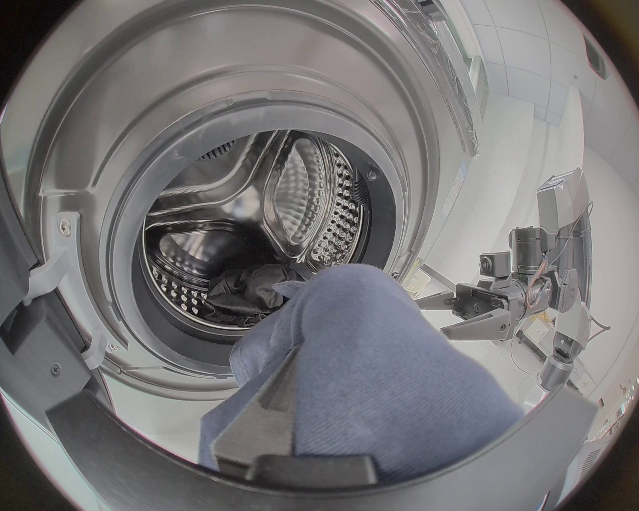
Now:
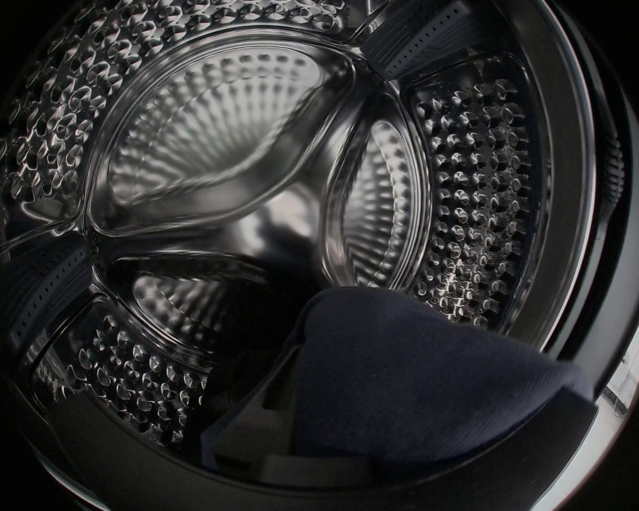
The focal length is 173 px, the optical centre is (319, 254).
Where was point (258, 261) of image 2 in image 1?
[234, 218]
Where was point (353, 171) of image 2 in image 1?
[279, 172]
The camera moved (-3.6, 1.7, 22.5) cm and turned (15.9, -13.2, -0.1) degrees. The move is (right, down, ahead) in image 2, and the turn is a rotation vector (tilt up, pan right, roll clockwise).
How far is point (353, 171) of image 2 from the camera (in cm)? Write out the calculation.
Match in image 1: (279, 172)
Lens distortion: too large to triangulate
Estimated depth ≈ 18.2 cm
